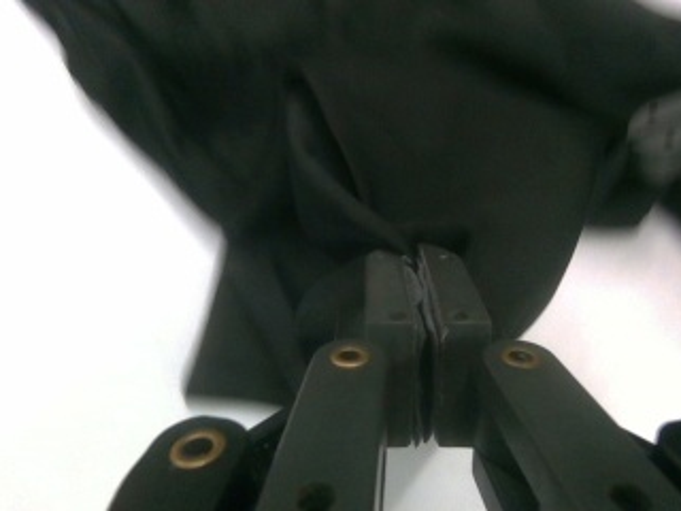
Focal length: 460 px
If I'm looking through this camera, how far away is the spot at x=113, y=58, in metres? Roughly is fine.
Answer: approx. 0.20 metres
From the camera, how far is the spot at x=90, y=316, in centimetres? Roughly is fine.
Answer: approx. 15 centimetres
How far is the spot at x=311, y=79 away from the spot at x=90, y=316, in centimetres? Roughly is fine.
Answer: approx. 13 centimetres
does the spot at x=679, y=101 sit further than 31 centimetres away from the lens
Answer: no
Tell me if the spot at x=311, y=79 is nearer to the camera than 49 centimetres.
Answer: yes
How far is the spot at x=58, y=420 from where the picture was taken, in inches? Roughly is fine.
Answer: approx. 5 inches
